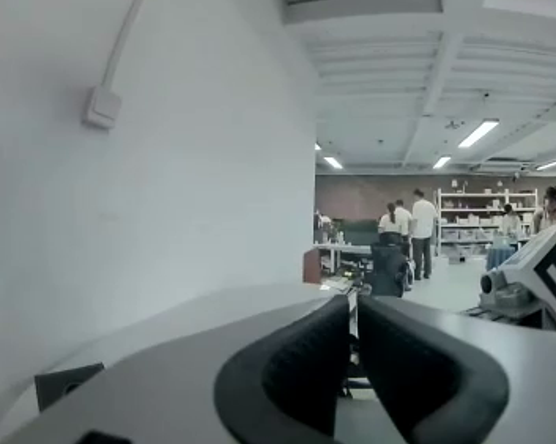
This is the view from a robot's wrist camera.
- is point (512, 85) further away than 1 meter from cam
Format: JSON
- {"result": true}
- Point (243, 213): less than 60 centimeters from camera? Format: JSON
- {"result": false}
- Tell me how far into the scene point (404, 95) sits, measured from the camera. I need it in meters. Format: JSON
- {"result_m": 2.327}
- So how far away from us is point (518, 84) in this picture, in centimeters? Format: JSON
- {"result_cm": 150.1}
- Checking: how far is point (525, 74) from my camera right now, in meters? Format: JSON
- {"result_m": 1.325}
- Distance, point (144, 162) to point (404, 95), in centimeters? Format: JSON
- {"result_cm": 283.7}
